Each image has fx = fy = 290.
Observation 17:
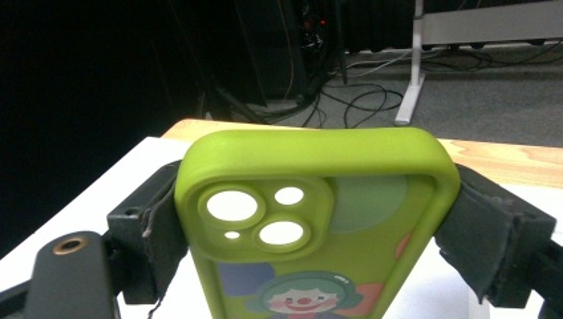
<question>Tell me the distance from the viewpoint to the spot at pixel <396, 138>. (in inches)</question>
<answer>2.8 in</answer>
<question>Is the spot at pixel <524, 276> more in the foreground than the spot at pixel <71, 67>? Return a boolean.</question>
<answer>True</answer>
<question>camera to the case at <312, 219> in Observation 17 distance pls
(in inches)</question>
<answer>3.1 in</answer>
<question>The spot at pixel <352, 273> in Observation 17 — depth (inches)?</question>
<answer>3.8 in</answer>
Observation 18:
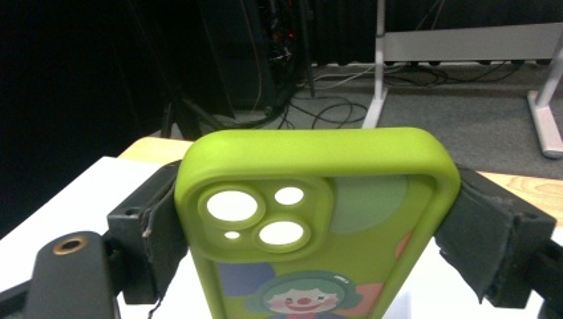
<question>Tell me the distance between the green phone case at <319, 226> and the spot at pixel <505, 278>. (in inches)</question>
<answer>1.7 in</answer>
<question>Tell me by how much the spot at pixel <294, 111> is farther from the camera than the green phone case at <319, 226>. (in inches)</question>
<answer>67.3 in</answer>
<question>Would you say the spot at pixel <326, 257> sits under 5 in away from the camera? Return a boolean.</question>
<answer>True</answer>
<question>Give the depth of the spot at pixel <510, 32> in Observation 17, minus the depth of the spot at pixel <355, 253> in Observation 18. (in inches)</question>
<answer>47.0 in</answer>
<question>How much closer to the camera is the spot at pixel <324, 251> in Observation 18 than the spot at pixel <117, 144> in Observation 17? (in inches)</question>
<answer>43.4 in</answer>
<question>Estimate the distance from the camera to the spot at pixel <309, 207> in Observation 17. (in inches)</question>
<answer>3.0 in</answer>
